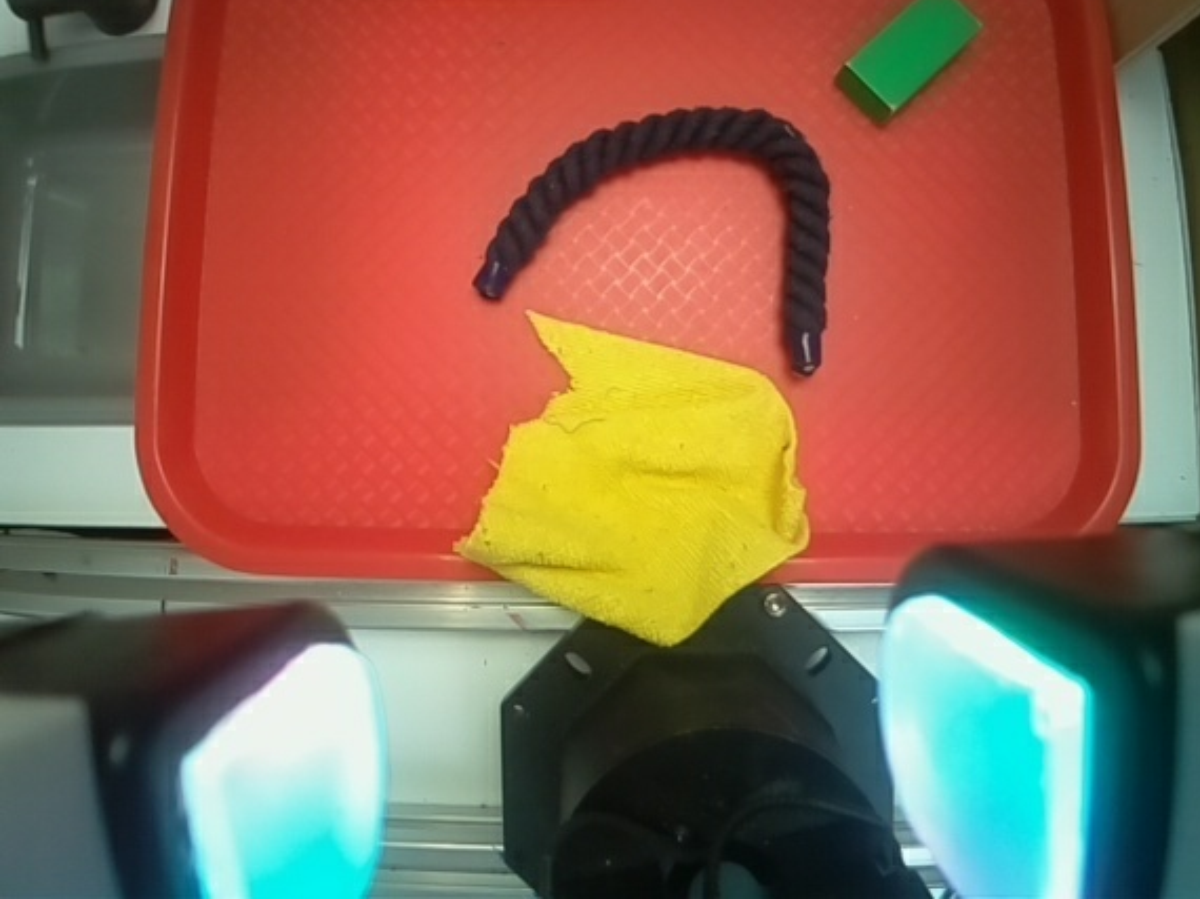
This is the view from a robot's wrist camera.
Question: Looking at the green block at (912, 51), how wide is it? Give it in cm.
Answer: around 3.0 centimeters

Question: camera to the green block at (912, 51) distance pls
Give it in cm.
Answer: around 28.7 centimeters

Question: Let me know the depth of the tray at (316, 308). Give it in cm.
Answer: around 28.3 centimeters

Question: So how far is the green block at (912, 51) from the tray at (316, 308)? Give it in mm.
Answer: around 273 millimeters

